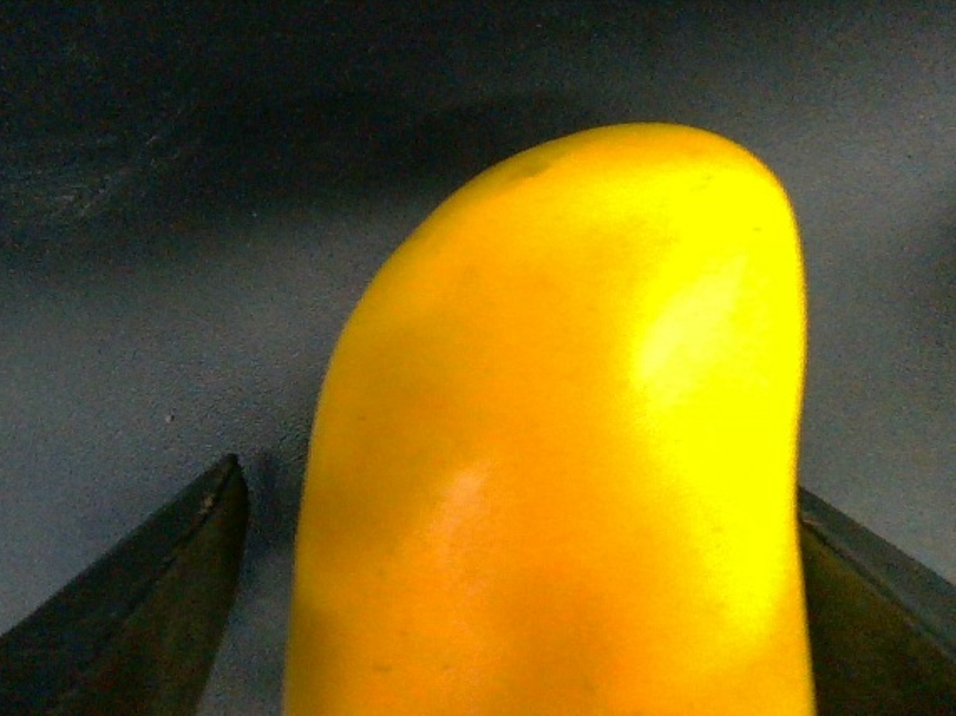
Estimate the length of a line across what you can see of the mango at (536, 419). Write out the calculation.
True span ≈ 5.6 cm
Opposite edges: (315, 419), (799, 419)
Apparent span = 799 - 315 = 484 px
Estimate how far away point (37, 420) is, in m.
0.108
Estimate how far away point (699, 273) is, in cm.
6.8
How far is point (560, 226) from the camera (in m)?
0.069
